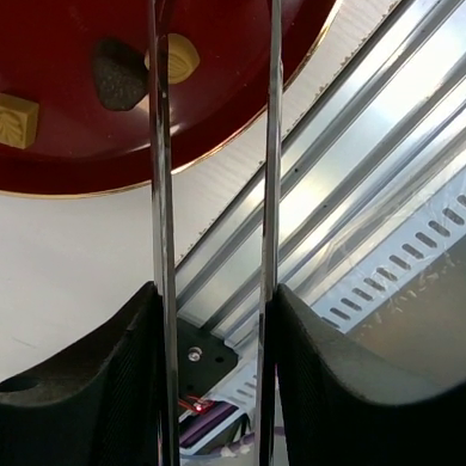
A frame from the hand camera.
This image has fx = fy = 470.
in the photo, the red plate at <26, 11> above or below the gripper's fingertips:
above
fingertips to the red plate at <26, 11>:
169mm
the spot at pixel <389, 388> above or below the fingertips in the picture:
below
